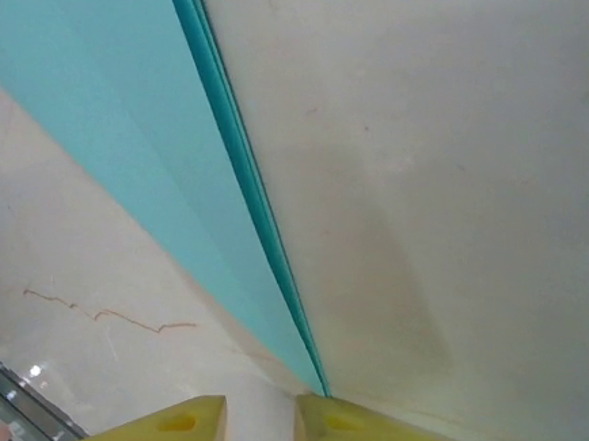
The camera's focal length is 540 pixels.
Input: At what distance from the camera does the spot at x=171, y=111 appear?
Output: Its depth is about 3.3 inches.
Input: In this picture, how far from the camera is the spot at x=372, y=175?
Output: Roughly 2.6 inches.
Input: Report the point-to-point distance between the spot at x=160, y=319 and the spot at x=443, y=21.
Output: My estimate is 3.5 inches.
Input: closer to camera: the spot at x=95, y=57 or the spot at x=364, y=99?
Output: Going with the spot at x=364, y=99.
